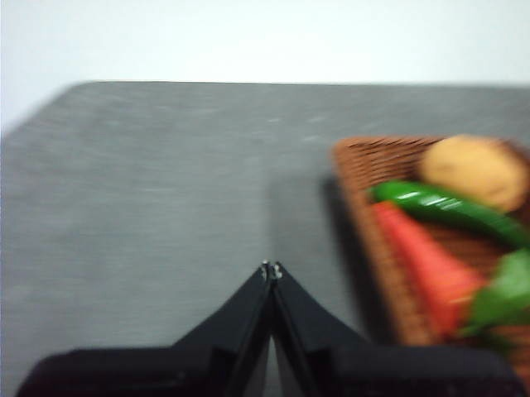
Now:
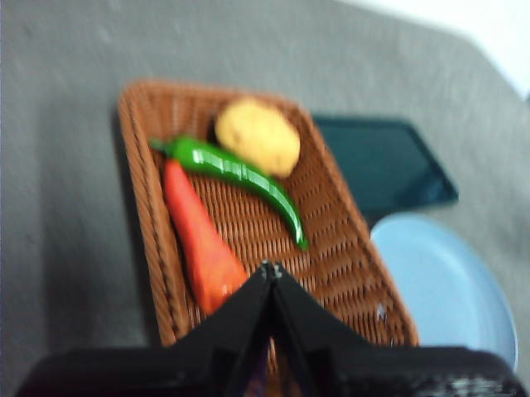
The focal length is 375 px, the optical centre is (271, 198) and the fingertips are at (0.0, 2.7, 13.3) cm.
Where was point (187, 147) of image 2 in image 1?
[397, 184]
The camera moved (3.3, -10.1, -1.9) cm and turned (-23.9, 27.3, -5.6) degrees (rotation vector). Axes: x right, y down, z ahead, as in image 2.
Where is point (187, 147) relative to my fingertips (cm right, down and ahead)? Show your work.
In image 1: (397, 184)
Lens distortion: small
Corrected for the turn = (397, 184) rotated by (23.9, -27.3, 5.6) degrees = (223, 21)
Disparity in y = 21 - 147 = -126 px
Pixels from centre = 21 - 198 = -177 px
Depth = (focal length × move down - pixels from centre × move ahead) / disparity = (375 × (-10.1) - (-177) × (-1.9)) / (-126) = (-3787.5 - 336.3) / (-126) = -4123.8 / (-126) = 32.7 cm
Right of the camera = (x - centre x) × depth / focal length = (187 - 271) × 32.7 / 375 = -7.3 cm
Down from the camera = (y - centre y) × depth / focal length = (147 - 198) × 32.7 / 375 = -4.4 cm
Offset = (right, down, depth) - fingertips = (-7.3, -4.4, 32.7) - (0.0, 2.7, 13.3) = (-7.3, -7.1, 19.4) cm
Between the fingers? no
